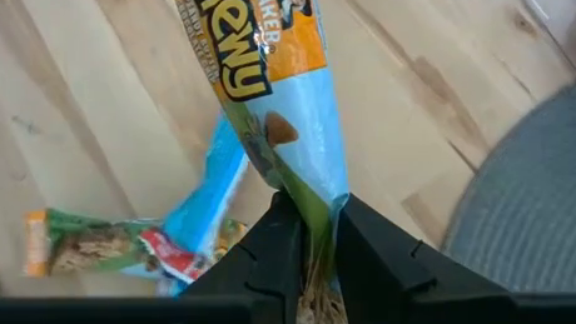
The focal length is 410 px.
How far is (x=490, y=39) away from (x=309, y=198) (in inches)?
8.34

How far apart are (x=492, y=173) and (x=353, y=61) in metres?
0.103

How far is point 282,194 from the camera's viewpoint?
0.333ft

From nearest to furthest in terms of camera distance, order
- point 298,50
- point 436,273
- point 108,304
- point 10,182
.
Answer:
point 108,304 < point 436,273 < point 298,50 < point 10,182

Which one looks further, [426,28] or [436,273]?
[426,28]

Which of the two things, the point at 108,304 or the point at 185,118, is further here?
the point at 185,118

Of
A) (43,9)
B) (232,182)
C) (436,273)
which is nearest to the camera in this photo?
(436,273)

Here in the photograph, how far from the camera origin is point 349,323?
0.297 feet

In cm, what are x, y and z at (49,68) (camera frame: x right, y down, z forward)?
(-16.5, -6.5, 27.6)

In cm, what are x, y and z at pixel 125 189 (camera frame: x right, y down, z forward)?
(-9.9, 1.7, 25.0)

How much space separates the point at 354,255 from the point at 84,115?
0.238 meters

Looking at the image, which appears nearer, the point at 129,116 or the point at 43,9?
the point at 129,116

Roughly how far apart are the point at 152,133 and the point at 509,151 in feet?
0.696

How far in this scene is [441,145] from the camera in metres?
0.235

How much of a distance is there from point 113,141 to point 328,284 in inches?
8.09

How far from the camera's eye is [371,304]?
7.7 cm

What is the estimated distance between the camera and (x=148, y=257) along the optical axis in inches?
8.51

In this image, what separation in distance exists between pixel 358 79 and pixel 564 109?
0.385ft

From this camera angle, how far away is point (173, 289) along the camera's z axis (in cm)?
20.3

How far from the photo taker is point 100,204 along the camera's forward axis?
0.819 feet

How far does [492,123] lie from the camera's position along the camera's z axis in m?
0.234

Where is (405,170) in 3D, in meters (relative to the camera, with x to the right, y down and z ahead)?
(0.067, 0.005, 0.234)

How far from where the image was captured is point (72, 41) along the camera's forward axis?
0.279m
